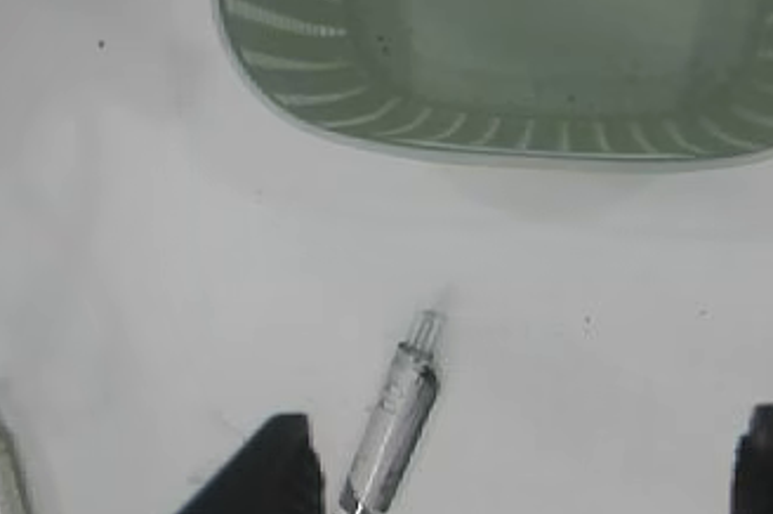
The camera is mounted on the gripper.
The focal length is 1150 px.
Prompt: sideways move needed to align with the pen located at x=397, y=420 in inches?
Response: 1.3 inches left.

Prompt: Project the fingertip-to-pen located at x=397, y=420 vector onto the approach axis: how long is it in inches?
Response: Around 7.1 inches.

